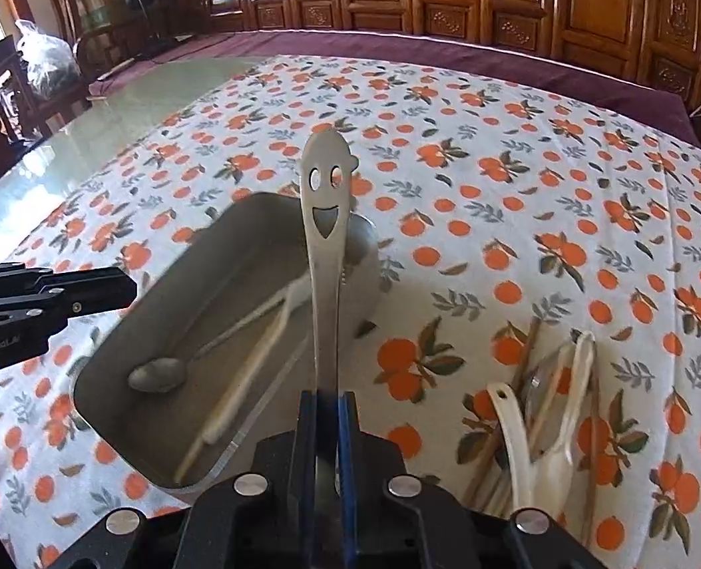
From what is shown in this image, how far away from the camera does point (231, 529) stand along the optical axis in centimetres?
6.3

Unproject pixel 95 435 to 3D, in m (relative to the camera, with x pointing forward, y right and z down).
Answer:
(0.238, -0.182, 0.107)

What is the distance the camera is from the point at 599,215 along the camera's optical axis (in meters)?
0.340

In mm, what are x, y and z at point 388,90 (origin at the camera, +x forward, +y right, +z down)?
(548, 58, -282)

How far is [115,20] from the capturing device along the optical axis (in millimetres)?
1338

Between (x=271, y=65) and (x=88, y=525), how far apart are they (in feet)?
2.492

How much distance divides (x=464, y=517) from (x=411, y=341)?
205 mm

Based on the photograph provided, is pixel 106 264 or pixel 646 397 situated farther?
pixel 106 264

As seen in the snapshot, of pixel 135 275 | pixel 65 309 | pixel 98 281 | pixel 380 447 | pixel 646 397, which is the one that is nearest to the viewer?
pixel 380 447

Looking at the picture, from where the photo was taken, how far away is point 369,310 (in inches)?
11.22

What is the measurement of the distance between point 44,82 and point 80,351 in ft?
5.837

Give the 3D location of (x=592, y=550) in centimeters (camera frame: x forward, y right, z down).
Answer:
(16.5, 14.0, 14.7)

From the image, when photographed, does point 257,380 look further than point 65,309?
Yes

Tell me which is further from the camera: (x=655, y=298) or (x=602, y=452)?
(x=655, y=298)

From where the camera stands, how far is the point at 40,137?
1.031 m

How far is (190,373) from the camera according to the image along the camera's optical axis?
26.8 centimetres

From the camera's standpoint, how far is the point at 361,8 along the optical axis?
1177 millimetres

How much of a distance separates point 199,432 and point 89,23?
2044mm

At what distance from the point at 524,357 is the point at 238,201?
0.236 m

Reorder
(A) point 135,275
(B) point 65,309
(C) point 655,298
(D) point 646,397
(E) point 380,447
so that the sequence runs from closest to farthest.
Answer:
1. (E) point 380,447
2. (B) point 65,309
3. (D) point 646,397
4. (C) point 655,298
5. (A) point 135,275

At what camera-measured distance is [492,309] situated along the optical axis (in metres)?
0.282

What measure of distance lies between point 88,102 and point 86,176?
4.384 feet

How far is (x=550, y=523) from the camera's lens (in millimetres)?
64
